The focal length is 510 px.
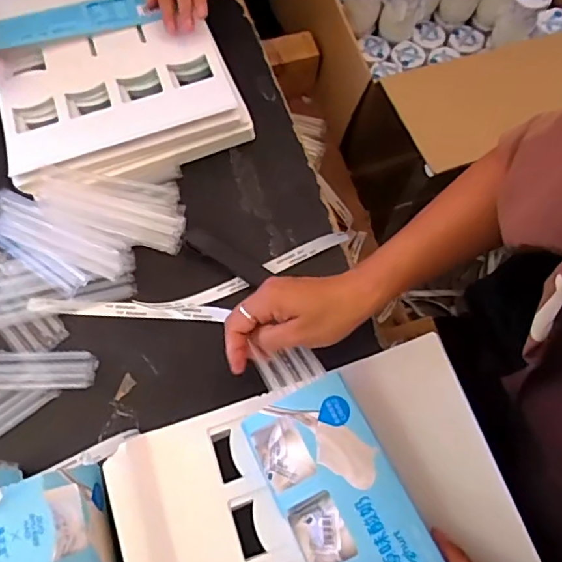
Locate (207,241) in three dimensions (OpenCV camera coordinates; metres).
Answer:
(-0.083, -0.045, 0.571)

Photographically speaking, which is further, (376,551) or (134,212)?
(134,212)

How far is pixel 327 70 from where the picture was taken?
0.77 metres

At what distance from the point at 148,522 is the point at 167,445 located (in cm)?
6.5

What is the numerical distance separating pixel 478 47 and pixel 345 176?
0.31 meters

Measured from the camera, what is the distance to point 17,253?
0.56m

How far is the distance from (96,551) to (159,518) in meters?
0.06

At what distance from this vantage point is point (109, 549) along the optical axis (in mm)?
448

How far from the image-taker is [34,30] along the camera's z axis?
61.3 centimetres

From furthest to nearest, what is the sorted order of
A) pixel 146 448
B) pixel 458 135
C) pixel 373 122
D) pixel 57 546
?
pixel 373 122 → pixel 458 135 → pixel 146 448 → pixel 57 546

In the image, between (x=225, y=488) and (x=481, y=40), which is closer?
(x=225, y=488)

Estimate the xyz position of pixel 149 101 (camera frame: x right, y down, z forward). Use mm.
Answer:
(-160, -218, 610)

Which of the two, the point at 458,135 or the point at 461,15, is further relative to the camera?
the point at 461,15

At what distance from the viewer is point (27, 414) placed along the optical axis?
51.4 cm

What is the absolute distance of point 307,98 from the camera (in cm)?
81.9

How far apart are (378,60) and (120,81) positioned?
406 millimetres

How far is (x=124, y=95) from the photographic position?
628 millimetres

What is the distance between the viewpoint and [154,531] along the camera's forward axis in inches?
17.77

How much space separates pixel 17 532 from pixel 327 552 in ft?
0.79

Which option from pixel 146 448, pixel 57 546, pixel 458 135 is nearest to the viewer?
pixel 57 546

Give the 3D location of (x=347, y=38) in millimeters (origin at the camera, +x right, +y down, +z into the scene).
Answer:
(89, -328, 684)

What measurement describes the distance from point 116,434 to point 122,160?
11.63 inches

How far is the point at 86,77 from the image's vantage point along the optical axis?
622 millimetres
